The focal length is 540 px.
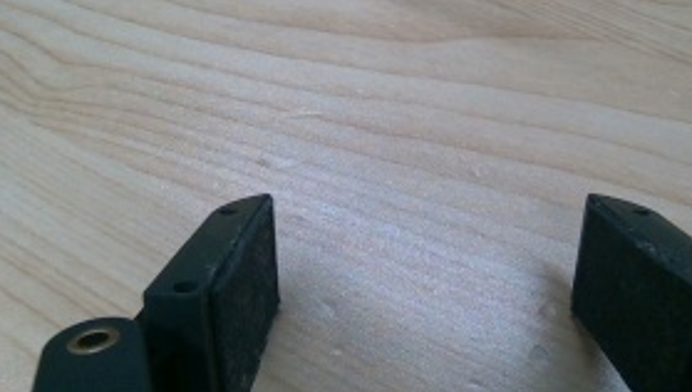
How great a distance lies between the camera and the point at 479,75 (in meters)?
0.138

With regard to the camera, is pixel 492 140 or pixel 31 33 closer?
pixel 492 140

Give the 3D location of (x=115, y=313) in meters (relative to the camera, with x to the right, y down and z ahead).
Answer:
(-0.047, 0.024, 0.113)

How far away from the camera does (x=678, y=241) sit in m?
0.073

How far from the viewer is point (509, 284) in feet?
0.361

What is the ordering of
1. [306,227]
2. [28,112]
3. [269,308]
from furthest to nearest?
[28,112]
[306,227]
[269,308]

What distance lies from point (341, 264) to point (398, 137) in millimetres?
35

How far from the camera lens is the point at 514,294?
109mm

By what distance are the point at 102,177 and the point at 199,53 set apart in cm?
4.2

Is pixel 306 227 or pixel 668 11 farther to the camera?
pixel 668 11

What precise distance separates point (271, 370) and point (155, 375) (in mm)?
43

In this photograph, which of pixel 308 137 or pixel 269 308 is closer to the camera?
pixel 269 308

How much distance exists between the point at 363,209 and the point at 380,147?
17 millimetres

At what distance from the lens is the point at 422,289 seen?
0.111m

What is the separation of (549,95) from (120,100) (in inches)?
4.28

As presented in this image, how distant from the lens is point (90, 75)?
146 millimetres

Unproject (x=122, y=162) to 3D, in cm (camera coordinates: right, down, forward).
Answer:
(-5.2, -0.8, 13.2)

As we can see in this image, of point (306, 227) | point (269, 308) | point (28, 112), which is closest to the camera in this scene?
point (269, 308)

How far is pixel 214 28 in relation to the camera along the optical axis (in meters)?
0.153

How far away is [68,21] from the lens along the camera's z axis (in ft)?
0.515

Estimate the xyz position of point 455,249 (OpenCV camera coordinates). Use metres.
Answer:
(0.024, 0.012, 0.115)

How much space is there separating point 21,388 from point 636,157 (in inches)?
5.51

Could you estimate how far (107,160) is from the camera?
132 millimetres
